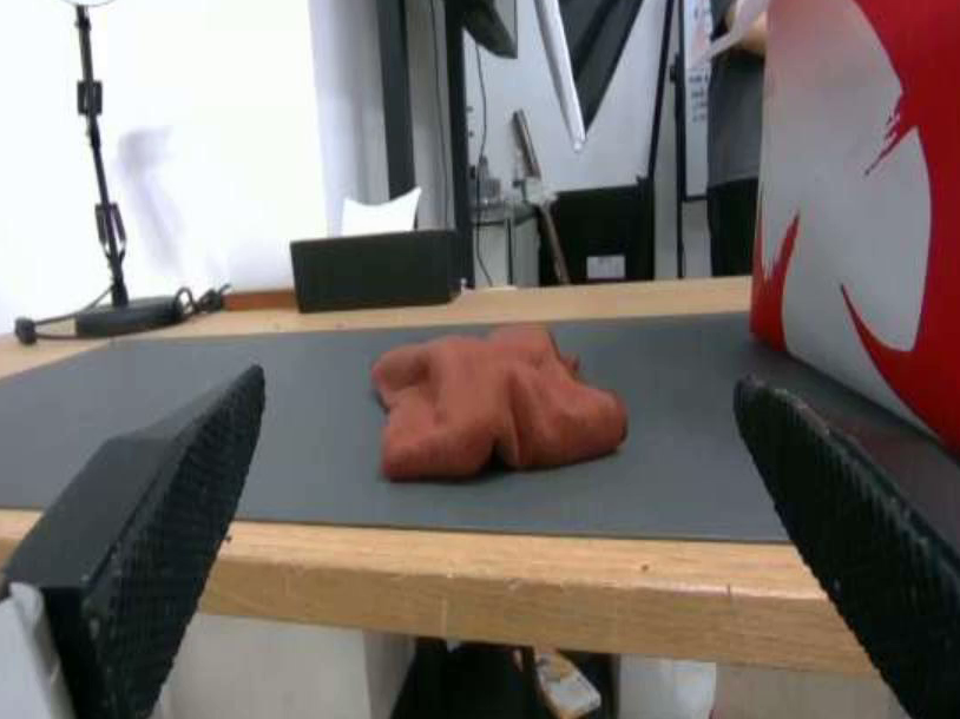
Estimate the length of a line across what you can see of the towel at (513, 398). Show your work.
Real size ≈ 12.0 cm
Opposite edges: (384, 415), (602, 388)
Size in pixels = √((602 - 384)² + (415 - 388)²) = 220 px
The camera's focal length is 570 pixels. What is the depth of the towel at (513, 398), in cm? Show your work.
Distance = focal length · real size / size in pixels = 570 · 12.0 / 220 = 31.1 cm
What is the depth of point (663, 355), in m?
0.454
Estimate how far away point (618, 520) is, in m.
0.241
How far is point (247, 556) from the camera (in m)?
0.244
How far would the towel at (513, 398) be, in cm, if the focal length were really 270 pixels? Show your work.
Distance = focal length · real size / size in pixels = 270 · 12.0 / 220 = 14.7 cm
